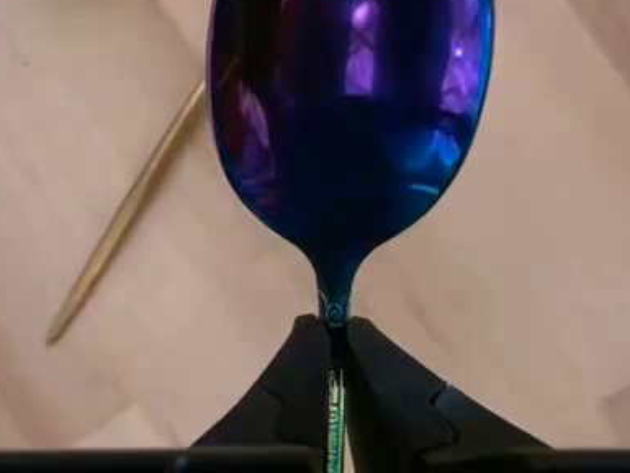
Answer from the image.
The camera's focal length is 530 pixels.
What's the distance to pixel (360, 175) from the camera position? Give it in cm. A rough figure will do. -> about 9 centimetres
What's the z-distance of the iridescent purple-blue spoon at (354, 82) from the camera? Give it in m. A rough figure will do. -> about 0.08 metres
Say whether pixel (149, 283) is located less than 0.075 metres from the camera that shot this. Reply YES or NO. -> NO
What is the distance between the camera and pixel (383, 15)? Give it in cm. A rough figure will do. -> about 8 centimetres
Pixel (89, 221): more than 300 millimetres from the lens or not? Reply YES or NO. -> NO
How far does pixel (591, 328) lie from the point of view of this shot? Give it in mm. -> about 174 millimetres
